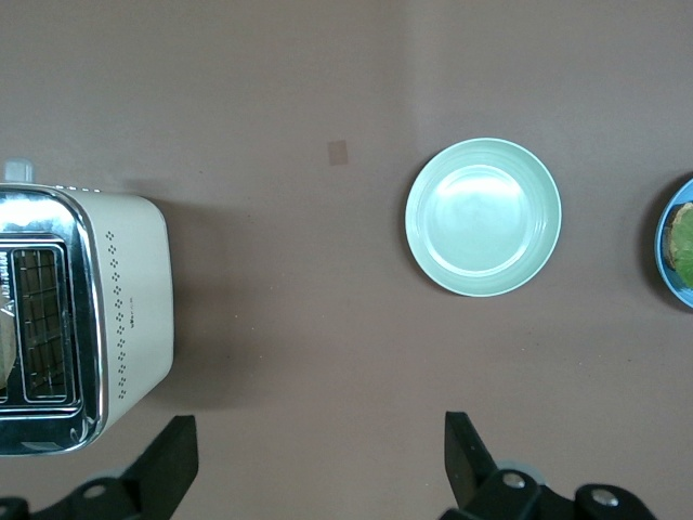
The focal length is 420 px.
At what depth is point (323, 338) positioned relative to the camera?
1.842 feet

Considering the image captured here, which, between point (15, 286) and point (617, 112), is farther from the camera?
point (617, 112)

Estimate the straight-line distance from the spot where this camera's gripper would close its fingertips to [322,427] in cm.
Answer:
44.3

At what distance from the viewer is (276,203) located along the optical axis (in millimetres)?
540

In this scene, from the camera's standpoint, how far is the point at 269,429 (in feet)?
1.89

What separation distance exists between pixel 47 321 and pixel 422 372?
17.19 inches

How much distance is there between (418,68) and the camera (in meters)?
0.53

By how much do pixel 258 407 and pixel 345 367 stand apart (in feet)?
0.43

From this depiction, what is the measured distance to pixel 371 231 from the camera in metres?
0.55

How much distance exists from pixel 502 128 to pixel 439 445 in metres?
0.43

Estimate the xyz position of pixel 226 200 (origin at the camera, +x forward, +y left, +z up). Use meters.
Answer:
(0.539, 0.158, 0.082)

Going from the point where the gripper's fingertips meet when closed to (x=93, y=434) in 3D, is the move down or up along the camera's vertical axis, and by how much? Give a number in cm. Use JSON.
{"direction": "down", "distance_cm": 9.6}

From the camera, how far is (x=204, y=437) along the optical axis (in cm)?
57.4

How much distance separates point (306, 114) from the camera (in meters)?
0.53

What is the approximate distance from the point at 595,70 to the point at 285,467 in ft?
2.19

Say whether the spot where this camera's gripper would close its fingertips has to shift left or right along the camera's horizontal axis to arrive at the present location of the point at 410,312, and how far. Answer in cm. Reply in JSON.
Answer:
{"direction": "right", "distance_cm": 9.1}

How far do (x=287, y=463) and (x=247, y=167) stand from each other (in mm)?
405

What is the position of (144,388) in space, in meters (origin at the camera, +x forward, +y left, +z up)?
(0.467, 0.230, -0.139)

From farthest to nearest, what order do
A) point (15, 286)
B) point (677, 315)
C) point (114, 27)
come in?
point (677, 315)
point (114, 27)
point (15, 286)

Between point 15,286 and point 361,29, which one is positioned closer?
point 15,286

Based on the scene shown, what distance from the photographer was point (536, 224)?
21.25 inches

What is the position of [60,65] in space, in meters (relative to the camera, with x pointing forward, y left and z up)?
(0.516, 0.359, 0.247)

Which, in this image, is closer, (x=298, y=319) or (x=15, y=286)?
(x=15, y=286)

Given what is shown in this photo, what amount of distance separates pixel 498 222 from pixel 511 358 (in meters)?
0.19

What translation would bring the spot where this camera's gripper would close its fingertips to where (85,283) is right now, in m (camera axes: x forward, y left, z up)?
(0.201, 0.222, 0.046)

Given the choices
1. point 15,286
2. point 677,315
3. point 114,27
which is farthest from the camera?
point 677,315

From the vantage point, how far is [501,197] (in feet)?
1.77
